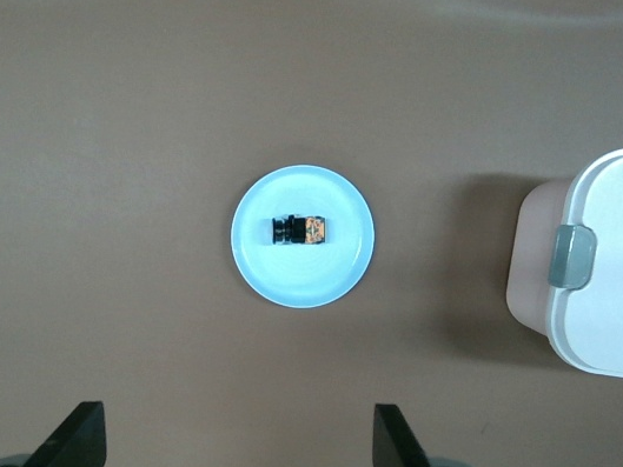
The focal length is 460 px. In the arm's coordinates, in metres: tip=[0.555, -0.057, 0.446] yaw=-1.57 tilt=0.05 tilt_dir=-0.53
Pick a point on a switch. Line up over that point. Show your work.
Switch: at (299, 229)
Spot straight below the gripper: (252, 287)
Gap right in the image ≈ 0.062 m
Gap up in the image ≈ 0.076 m
Image right, in the arm's axes = (cos(yaw), sin(yaw)) = (cos(-1.57), sin(-1.57)) = (0.001, -1.000)
Image up, in the arm's axes = (-sin(yaw), cos(yaw)) = (1.000, 0.001)
Move = gap right × image right + gap up × image up = 0.062 × (0.001, -1.000) + 0.076 × (1.000, 0.001) = (0.076, -0.062) m
Goal = tip + move = (0.555, -0.057) + (0.076, -0.062) = (0.631, -0.119) m
Distance to move = √(0.076² + (-0.062)²) = 0.098 m
Lined up already (within 0.02 m)? 0.098 ≥ 0.02, so no
